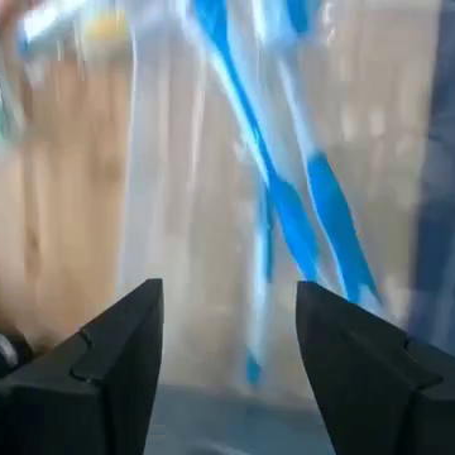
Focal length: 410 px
<question>please estimate depth for the toothbrush near x=215, y=24
Tell me briefly.</question>
<answer>Roughly 7.5 in from the viewpoint.</answer>
<question>Homework: given the wrist camera view, must the robot's hand move up or down to point directly at the toothbrush near x=215, y=24? Tell me briefly.</question>
<answer>Up, toward the toothbrush near x=215, y=24.</answer>
